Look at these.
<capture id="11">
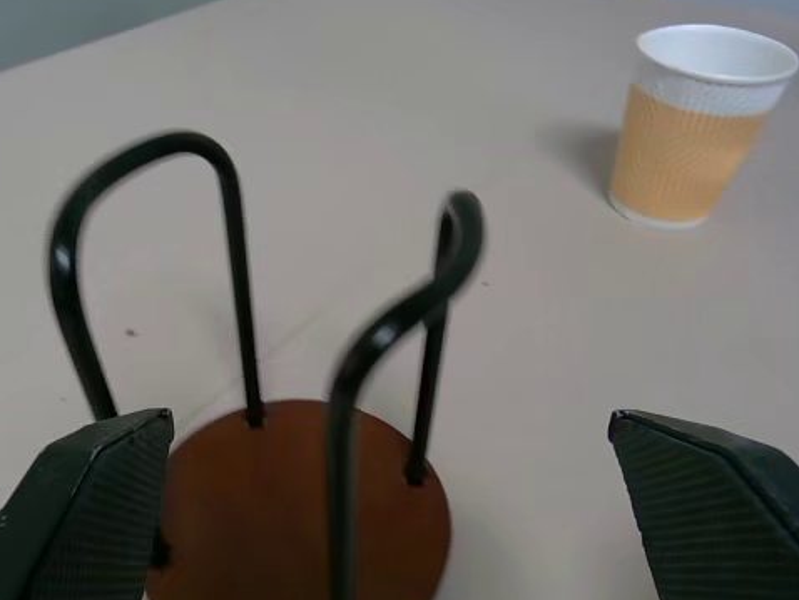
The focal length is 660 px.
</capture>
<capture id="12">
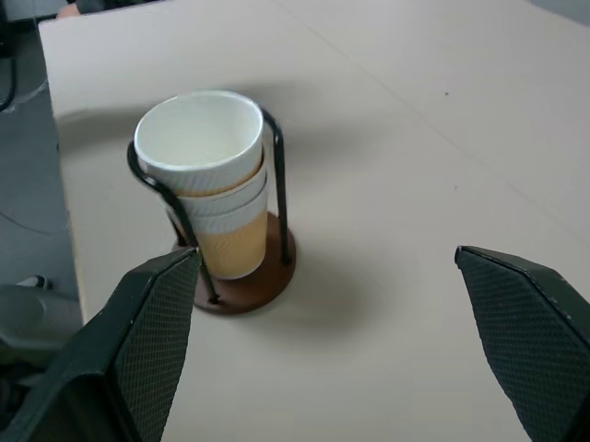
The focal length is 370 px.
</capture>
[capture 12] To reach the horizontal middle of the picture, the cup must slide right.
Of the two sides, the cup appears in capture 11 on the right.
